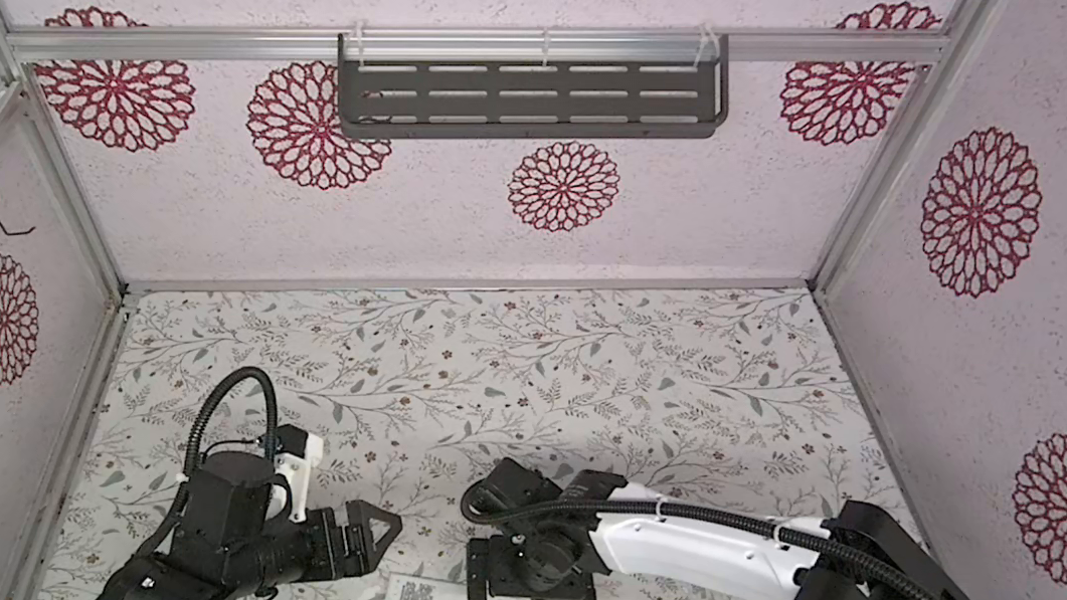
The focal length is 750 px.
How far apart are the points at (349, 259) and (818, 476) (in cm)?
77.5
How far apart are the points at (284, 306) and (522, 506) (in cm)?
64.8
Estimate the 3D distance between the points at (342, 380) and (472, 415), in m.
0.202
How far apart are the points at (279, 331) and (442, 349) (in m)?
0.260
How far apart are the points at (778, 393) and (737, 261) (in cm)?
26.3
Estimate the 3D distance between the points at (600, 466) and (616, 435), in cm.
5.7
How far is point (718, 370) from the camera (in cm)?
112.7
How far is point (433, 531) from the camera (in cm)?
95.9
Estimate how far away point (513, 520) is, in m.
0.711
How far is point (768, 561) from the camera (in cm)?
50.2
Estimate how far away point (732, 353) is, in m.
1.155
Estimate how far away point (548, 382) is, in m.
1.113
